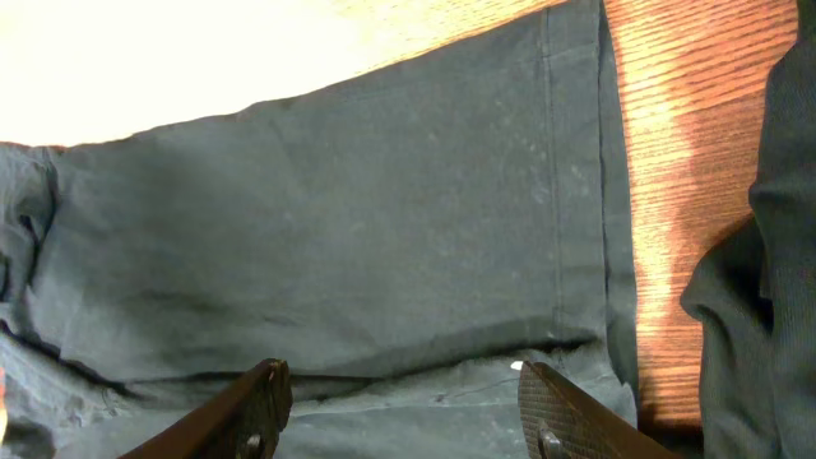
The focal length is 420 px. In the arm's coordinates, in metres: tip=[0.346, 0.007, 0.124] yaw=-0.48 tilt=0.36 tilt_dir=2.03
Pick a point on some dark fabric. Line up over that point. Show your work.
Dark fabric: pixel (749, 297)
Where the gripper would land: (479, 242)
Error right in the image: about 0.116 m
Error up in the image: about -0.010 m
Image right, in the arm's axes = (cos(yaw), sin(yaw)) = (cos(-0.48), sin(-0.48)) = (0.887, -0.462)
Image up, in the arm's axes = (-sin(yaw), cos(yaw)) = (0.462, 0.887)
Move = error right * image right + error up * image up = 0.116 * (0.887, -0.462) + (-0.010) * (0.462, 0.887) = (0.098, -0.062) m
New position = tip + move = (0.346, 0.007) + (0.098, -0.062) = (0.444, -0.055) m
Length of the move = sqrt(0.098^2 + (-0.062)^2) = 0.116 m
Already lined up (within 0.02 m)? 0.116 >= 0.02, so no
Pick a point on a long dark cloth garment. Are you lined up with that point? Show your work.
Long dark cloth garment: pixel (366, 230)
Where the gripper would land: (479, 242)
Error right in the image: about -0.065 m
Error up in the image: about 0.002 m
Image right, in the arm's axes = (cos(yaw), sin(yaw)) = (cos(-0.48), sin(-0.48)) = (0.887, -0.462)
Image up, in the arm's axes = (-sin(yaw), cos(yaw)) = (0.462, 0.887)
Move = error right * image right + error up * image up = -0.065 * (0.887, -0.462) + 0.002 * (0.462, 0.887) = (-0.057, 0.032) m
New position = tip + move = (0.346, 0.007) + (-0.057, 0.032) = (0.289, 0.039) m
Length of the move = sqrt((-0.057)^2 + 0.032^2) = 0.065 m
Lined up (within 0.02 m)? 0.065 >= 0.02, so no
